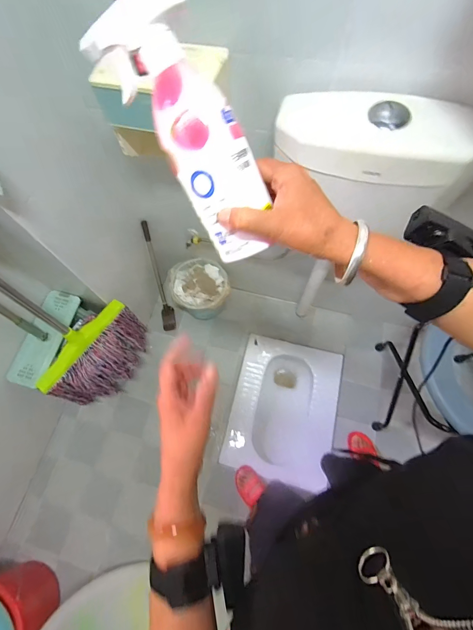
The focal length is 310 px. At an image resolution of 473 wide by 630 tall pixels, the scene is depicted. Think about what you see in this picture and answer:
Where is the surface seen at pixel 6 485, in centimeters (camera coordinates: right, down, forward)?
(-88.2, 65.2, 115.8)

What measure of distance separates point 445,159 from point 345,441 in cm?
112.3

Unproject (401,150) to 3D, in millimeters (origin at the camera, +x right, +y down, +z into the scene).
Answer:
(283, -284, 538)

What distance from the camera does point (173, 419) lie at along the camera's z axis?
33.2 centimetres

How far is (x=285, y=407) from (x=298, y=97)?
3.887ft

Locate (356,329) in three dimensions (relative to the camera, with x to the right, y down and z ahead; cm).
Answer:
(54.3, 6.3, 144.4)

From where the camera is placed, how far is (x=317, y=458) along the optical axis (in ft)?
4.320

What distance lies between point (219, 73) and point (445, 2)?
0.355 metres

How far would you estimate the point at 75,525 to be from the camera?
4.011 ft

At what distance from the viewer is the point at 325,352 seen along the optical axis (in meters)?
1.460

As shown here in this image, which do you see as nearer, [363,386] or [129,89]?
[129,89]

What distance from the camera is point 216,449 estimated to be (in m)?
1.299

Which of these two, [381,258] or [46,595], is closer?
[381,258]

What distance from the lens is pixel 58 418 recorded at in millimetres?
1280

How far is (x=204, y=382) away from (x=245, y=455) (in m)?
1.100

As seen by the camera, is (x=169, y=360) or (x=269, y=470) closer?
(x=169, y=360)

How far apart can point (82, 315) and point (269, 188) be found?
95.4cm

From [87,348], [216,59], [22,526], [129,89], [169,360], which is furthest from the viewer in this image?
[22,526]

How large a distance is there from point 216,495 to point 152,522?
103.2 cm

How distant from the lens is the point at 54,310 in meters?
1.027

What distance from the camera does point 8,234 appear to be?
0.888 m

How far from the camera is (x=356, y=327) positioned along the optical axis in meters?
1.442

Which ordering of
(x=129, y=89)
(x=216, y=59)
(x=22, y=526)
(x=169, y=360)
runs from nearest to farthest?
(x=129, y=89), (x=169, y=360), (x=216, y=59), (x=22, y=526)
